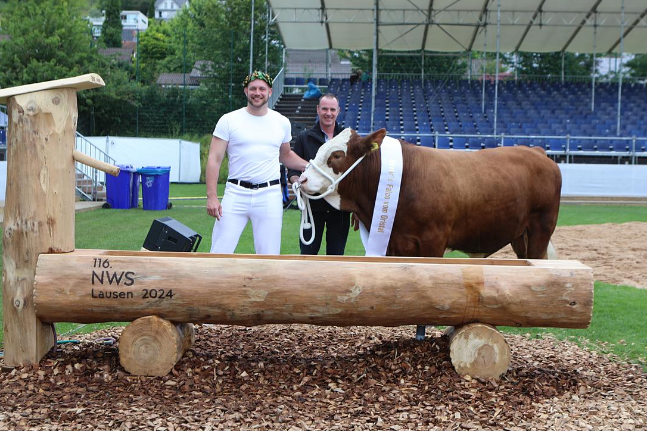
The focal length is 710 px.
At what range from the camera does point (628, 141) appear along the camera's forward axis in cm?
2544

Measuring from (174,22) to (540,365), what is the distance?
76536 mm

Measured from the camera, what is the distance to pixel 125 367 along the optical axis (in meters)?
4.34

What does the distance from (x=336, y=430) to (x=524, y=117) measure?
89.2 ft

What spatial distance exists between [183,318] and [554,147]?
74.1ft

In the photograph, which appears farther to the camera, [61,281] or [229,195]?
[229,195]

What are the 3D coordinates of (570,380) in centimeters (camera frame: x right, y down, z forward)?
(156, 105, 454)

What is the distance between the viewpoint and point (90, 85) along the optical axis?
443cm

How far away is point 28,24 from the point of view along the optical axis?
36.9 m

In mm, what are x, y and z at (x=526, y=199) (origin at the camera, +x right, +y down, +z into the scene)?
(1709, -138, 6033)

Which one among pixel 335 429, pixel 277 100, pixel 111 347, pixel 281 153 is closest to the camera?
pixel 335 429

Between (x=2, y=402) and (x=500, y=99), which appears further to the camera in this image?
(x=500, y=99)

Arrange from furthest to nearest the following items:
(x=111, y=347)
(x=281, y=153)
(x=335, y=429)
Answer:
(x=281, y=153)
(x=111, y=347)
(x=335, y=429)

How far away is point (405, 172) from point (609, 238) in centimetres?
786

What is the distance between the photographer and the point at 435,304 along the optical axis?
14.1ft

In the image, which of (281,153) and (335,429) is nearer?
(335,429)

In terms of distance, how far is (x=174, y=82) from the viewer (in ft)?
128

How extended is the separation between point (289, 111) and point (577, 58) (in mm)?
23137

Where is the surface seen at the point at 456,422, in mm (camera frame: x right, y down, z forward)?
(715, 1112, 3845)

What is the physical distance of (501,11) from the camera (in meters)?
29.7

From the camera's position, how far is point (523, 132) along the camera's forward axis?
2698 cm

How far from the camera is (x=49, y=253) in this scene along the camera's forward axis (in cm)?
435

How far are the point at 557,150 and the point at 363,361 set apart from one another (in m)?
21.3
